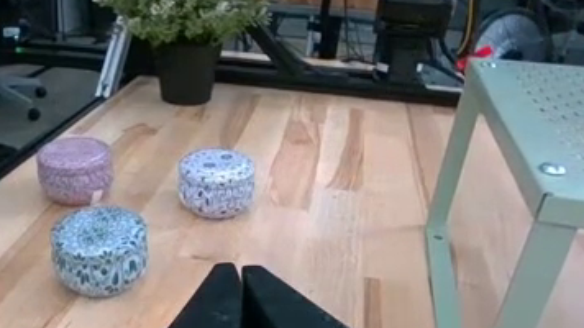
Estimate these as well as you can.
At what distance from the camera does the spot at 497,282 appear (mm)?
396 mm
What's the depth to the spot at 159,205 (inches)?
17.4 in
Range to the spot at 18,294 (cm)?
31.8 cm
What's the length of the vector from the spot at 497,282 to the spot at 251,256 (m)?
0.172 m
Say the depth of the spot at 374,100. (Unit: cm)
75.1 cm
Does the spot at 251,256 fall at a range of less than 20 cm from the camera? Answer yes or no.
no
